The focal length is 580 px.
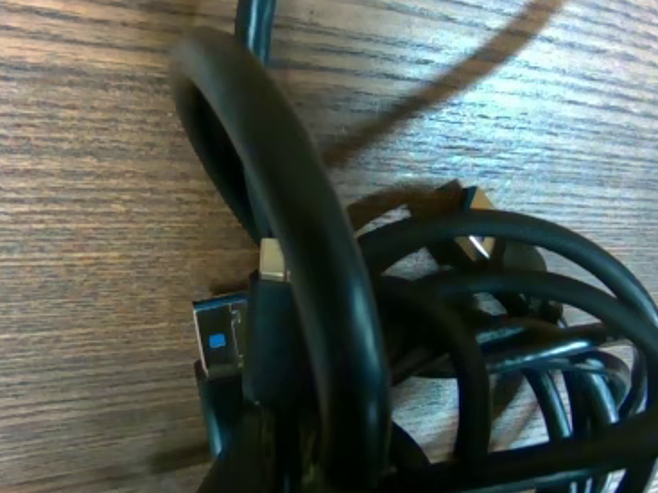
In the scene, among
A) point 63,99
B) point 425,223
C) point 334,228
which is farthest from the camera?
point 425,223

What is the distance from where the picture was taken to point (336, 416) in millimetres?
66

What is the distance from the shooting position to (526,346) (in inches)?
4.74

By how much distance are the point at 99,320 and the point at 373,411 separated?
5.8 centimetres

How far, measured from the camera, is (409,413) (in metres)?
0.148

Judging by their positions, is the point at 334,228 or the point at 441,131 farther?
the point at 441,131

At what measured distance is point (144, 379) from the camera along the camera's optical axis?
110 mm

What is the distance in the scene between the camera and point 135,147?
0.302 ft

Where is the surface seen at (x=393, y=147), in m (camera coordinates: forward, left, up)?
(0.115, -0.013, 0.019)

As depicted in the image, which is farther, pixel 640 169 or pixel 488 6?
pixel 640 169

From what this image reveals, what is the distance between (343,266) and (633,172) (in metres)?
0.121

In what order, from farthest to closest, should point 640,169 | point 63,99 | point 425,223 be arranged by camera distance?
point 640,169, point 425,223, point 63,99

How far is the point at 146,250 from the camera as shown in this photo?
0.327ft

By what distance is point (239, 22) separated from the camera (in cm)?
8.9

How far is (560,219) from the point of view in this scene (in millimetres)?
146

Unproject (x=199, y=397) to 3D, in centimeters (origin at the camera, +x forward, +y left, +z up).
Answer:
(11.8, 2.6, -3.1)

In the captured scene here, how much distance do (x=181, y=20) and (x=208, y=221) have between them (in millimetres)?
34

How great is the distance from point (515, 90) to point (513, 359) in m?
0.055

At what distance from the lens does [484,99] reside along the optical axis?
0.395 feet

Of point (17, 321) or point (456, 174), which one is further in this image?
point (456, 174)

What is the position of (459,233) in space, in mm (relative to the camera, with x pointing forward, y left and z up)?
(113, -25, 2)

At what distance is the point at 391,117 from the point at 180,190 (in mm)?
43

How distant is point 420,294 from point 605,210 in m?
0.074
